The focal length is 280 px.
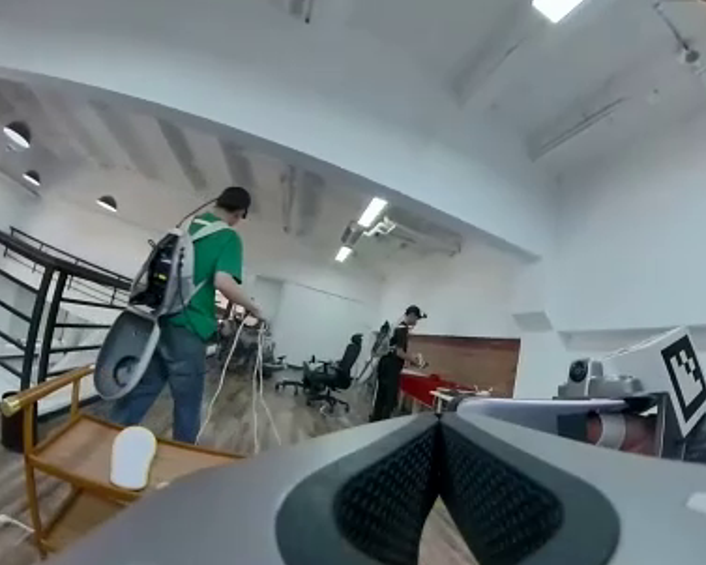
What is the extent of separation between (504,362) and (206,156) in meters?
6.134

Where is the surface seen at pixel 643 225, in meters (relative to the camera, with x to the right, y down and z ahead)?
(2.026, -0.426, 1.305)

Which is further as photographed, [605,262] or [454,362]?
[454,362]

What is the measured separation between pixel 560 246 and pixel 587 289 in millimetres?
527

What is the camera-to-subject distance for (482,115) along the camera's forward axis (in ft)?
6.980

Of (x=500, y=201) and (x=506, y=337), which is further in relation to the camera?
(x=506, y=337)

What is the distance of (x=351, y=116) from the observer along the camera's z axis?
6.166ft

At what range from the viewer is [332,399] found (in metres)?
4.162

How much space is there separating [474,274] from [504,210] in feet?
5.217

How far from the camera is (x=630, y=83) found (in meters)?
1.128

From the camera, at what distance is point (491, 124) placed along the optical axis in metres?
2.138

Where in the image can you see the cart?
[58, 457]

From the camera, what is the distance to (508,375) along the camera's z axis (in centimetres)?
251.1

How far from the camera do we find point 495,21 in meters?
1.410

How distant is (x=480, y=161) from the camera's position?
206.1 cm

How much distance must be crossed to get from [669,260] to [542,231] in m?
1.125

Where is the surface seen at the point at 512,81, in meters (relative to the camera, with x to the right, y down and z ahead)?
(1.188, -1.674, 1.741)

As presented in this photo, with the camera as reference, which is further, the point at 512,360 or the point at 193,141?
the point at 193,141
